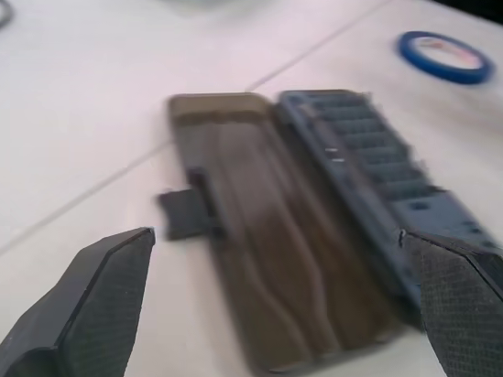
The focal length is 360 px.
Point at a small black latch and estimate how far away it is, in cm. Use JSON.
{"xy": [186, 214], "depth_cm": 20.4}
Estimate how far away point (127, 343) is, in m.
0.081
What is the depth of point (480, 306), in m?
0.069
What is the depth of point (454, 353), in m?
0.077
